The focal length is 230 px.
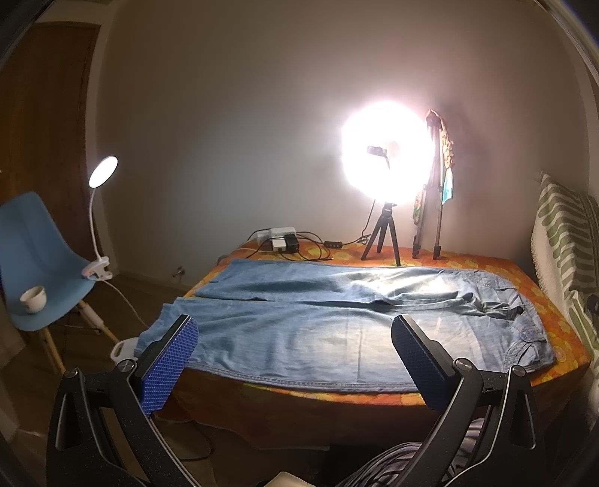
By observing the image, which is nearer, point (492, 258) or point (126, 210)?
point (492, 258)

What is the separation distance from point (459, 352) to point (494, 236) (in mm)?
644

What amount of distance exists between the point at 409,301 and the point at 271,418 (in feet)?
1.230

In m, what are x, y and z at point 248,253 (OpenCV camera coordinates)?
(-0.169, 0.009, 0.793)

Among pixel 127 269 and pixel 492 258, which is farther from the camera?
pixel 127 269

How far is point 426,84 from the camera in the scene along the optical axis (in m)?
0.529

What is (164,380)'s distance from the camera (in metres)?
0.069

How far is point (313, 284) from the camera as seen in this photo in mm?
542

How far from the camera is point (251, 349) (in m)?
0.367

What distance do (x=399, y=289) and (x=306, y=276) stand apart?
241 millimetres

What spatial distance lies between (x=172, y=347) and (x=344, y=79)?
32.91 inches

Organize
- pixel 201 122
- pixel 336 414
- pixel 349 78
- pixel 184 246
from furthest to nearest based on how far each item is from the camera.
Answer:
pixel 184 246
pixel 201 122
pixel 349 78
pixel 336 414

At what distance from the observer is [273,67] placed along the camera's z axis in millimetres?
635

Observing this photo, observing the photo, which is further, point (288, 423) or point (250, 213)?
point (250, 213)

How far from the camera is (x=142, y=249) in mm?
1191

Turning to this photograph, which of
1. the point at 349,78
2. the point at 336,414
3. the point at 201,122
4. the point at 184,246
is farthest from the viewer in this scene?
the point at 184,246

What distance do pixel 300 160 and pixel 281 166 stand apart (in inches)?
2.86

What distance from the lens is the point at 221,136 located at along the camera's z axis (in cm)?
79.5

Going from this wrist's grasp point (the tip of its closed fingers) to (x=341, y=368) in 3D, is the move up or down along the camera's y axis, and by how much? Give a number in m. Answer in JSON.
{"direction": "down", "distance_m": 0.151}

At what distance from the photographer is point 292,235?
80.3 cm

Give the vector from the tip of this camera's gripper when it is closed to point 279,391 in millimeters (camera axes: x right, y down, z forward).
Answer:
(-25, 167, 156)

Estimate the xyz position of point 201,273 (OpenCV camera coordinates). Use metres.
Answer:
(-0.485, 0.117, 1.111)

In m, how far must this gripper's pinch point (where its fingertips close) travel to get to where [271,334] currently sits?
0.302

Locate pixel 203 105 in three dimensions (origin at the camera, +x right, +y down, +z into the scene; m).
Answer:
(-0.378, -0.592, 0.748)

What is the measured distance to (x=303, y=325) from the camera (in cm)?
42.1

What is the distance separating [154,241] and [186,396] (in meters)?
1.015

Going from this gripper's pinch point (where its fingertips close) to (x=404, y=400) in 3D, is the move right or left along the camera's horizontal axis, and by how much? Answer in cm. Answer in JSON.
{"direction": "right", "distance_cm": 15.5}
